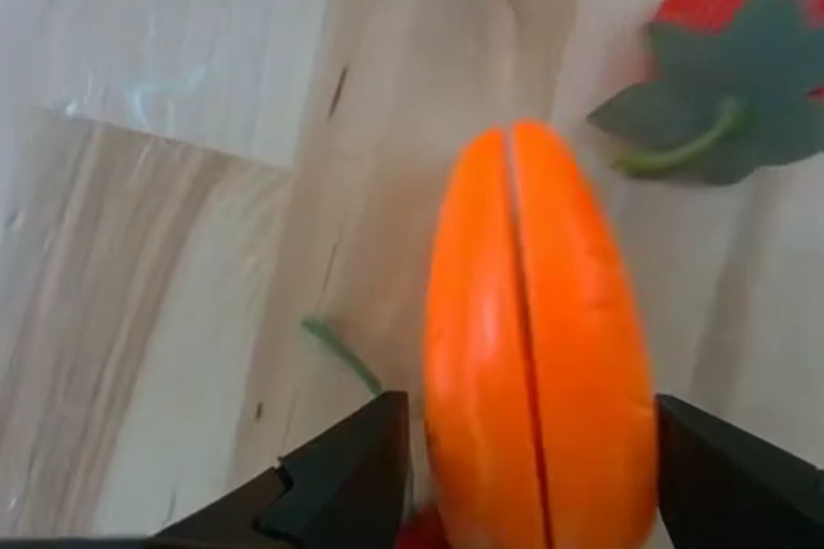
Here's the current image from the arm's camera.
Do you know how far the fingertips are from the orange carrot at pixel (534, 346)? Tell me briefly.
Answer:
Measured from the fingertips, the orange carrot at pixel (534, 346) is 2.9 centimeters away.
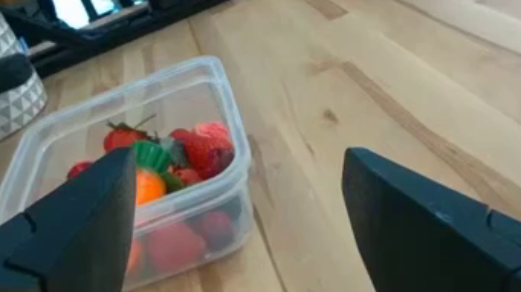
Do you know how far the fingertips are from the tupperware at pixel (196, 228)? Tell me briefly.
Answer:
Measured from the fingertips, the tupperware at pixel (196, 228) is 20.0 centimeters away.
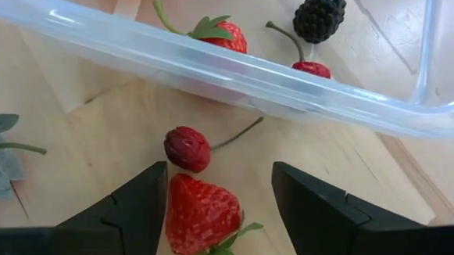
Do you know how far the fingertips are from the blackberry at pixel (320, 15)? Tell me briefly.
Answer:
Measured from the fingertips, the blackberry at pixel (320, 15) is 9.0 centimeters away.
